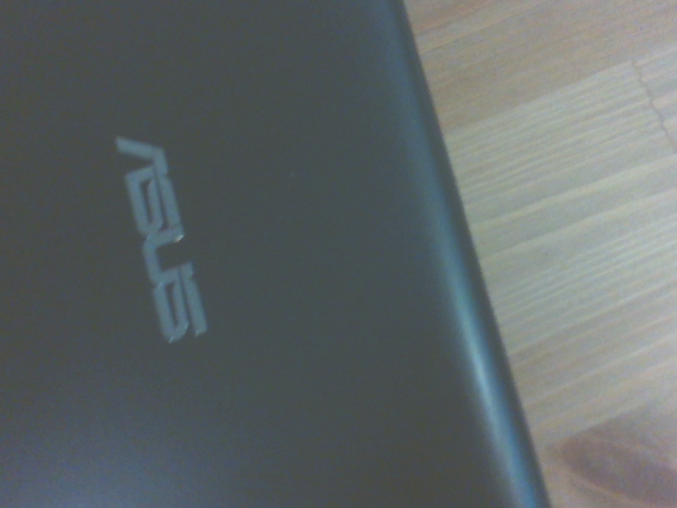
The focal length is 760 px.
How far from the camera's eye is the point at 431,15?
23.8 centimetres

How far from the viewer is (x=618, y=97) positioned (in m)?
0.236

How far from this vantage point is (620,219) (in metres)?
0.230

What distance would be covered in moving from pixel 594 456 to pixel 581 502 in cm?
1.3

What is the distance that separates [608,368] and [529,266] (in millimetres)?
37

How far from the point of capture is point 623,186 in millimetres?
232

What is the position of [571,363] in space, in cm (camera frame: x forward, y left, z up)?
(22.3, -6.8, -3.2)

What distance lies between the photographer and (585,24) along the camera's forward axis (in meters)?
0.239

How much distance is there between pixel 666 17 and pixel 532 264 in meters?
0.089

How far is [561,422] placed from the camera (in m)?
0.220

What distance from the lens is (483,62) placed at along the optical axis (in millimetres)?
237

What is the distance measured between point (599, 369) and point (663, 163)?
0.065 m

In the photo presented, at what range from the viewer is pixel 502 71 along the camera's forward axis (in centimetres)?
23.6

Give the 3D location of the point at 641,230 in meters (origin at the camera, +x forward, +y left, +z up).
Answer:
(0.230, -0.090, 0.007)

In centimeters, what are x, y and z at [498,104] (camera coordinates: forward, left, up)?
(23.5, -4.9, 4.6)

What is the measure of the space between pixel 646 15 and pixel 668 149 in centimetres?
4.3

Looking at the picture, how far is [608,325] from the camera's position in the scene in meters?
0.225

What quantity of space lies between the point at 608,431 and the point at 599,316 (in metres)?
0.033
